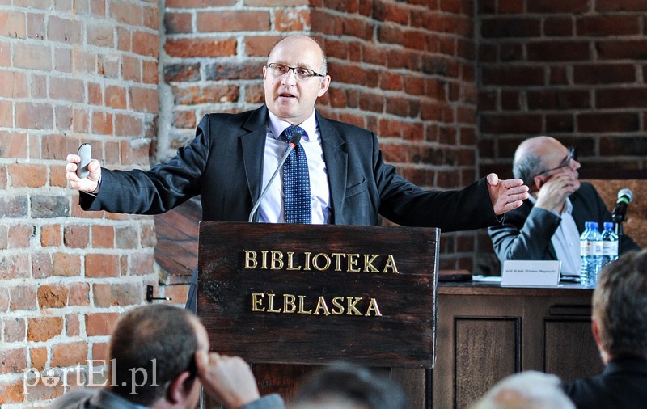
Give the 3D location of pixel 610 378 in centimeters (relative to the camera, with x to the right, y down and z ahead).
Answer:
(48, 29, 329)

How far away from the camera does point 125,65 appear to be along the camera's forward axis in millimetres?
7684

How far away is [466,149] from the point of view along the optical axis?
32.9 ft

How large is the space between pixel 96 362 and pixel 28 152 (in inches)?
36.9

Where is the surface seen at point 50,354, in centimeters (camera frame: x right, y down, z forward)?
(-98, 54, 708)

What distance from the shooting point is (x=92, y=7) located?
7457 mm

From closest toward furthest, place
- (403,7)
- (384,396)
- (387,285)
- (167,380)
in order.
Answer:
(384,396) → (167,380) → (387,285) → (403,7)

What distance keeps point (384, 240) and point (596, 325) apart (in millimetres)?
1316

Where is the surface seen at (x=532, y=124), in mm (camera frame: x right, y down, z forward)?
(1104, -425, 10375)

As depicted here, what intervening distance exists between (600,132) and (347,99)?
2.37 m

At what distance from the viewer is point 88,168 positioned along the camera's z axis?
5.02 m

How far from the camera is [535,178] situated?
28.1 feet

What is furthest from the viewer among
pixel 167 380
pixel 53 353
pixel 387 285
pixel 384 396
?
pixel 53 353

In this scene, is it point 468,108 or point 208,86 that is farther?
point 468,108

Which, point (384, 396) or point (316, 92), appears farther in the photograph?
point (316, 92)

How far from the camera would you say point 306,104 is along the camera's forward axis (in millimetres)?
5828

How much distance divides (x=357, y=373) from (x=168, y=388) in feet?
2.45

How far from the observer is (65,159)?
7.19 m

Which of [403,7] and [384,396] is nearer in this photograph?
[384,396]

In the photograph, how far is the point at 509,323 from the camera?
22.1 feet

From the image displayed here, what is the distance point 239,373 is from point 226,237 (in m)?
1.60

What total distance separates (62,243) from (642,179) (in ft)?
11.7

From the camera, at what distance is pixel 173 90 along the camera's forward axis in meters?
7.98
